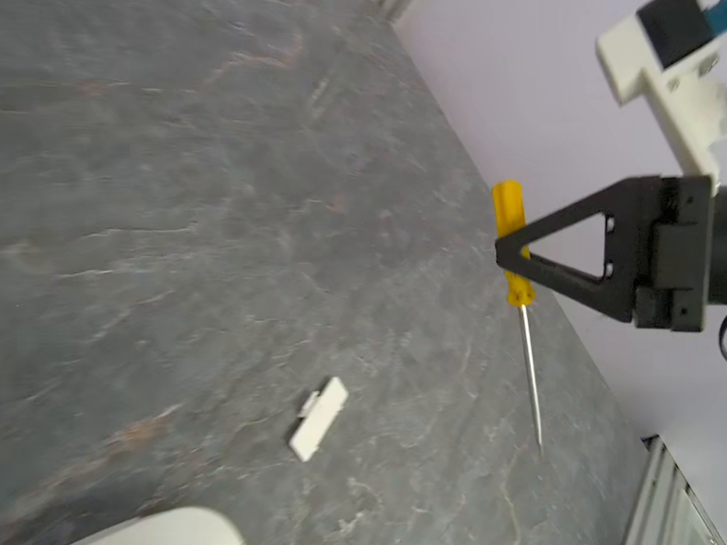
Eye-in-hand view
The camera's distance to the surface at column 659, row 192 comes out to 19.4 cm.
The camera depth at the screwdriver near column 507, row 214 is 24.0 cm.
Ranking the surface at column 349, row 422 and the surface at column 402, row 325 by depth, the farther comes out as the surface at column 402, row 325.
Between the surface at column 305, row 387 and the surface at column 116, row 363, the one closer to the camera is the surface at column 116, row 363.
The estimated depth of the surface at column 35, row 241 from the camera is 26.7 cm.
